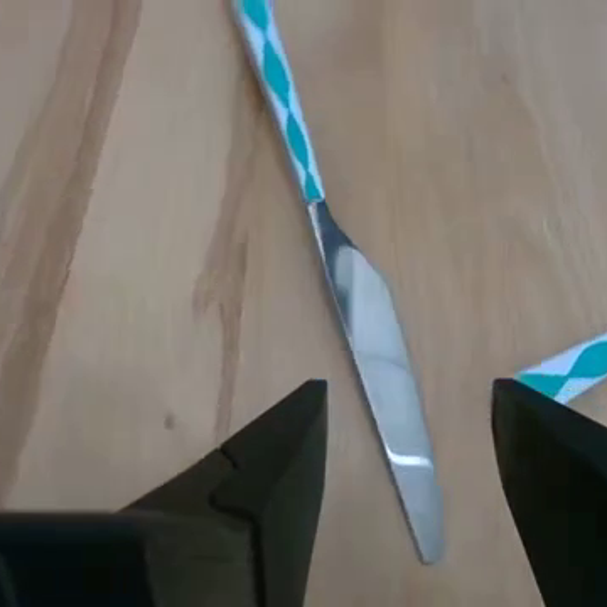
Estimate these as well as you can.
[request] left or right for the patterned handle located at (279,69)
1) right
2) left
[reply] 2) left
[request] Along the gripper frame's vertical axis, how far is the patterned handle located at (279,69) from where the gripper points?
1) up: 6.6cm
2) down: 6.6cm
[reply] 1) up: 6.6cm
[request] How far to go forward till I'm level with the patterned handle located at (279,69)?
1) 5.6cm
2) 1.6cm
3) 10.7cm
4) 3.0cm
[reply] 3) 10.7cm
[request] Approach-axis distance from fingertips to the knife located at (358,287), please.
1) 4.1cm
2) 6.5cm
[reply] 2) 6.5cm
